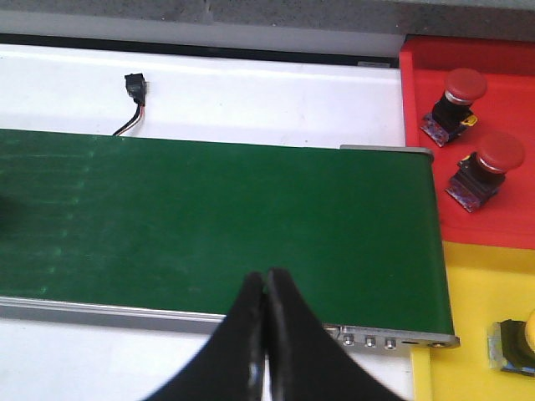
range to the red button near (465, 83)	37 cm
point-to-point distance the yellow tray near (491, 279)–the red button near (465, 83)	17 cm
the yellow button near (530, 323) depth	27 cm
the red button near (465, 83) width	3 cm
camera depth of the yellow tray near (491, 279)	36 cm
